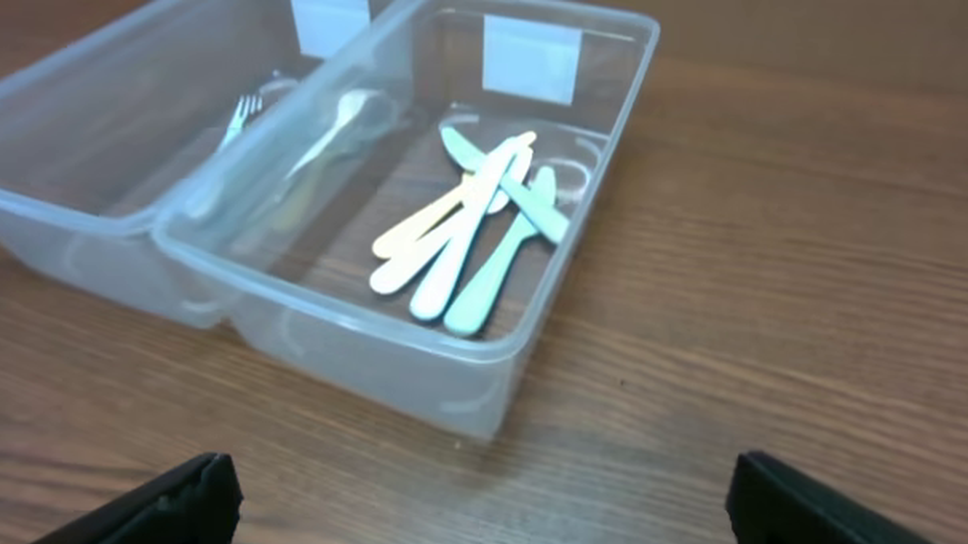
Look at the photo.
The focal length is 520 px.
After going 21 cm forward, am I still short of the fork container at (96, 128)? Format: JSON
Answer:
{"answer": true}
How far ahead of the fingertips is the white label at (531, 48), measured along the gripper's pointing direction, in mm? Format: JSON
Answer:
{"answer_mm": 390}
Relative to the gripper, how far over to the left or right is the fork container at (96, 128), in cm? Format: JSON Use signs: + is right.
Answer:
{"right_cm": -28.7}
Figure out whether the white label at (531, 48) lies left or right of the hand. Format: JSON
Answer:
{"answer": "right"}
